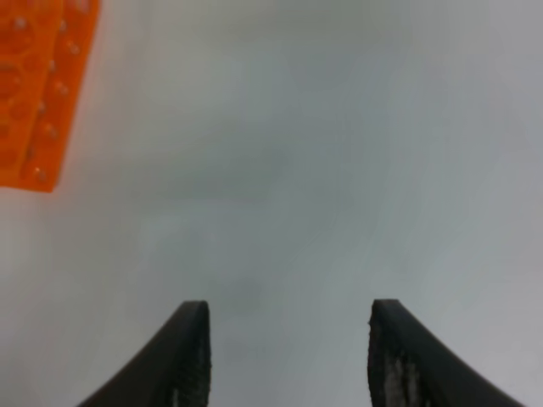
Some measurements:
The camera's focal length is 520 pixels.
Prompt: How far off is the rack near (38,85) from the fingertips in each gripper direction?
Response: Left: 0.160 metres, up: 0.009 metres, forward: 0.277 metres.

